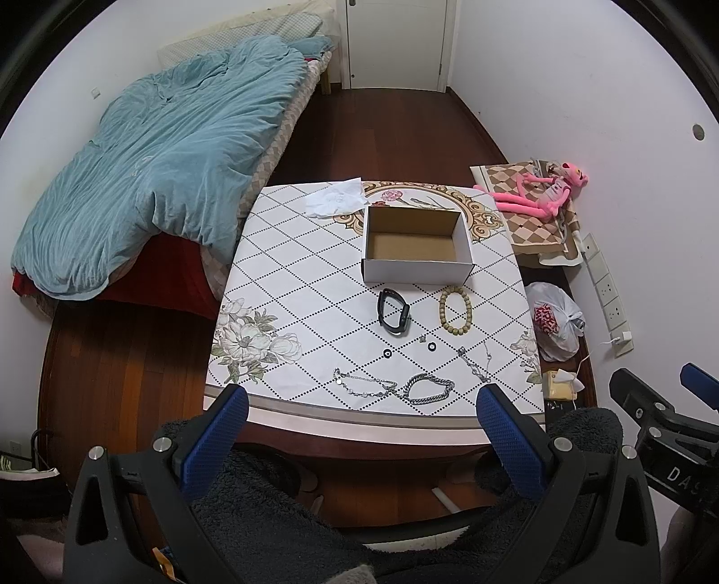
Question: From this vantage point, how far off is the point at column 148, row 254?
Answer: 52.8 cm

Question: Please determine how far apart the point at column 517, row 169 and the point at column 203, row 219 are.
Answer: 116.4 cm

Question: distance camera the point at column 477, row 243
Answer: 52.1 cm

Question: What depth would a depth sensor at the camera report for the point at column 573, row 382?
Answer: 68.7 cm

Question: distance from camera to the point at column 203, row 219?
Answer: 46.2 cm

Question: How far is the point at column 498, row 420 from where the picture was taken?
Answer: 8.8 cm

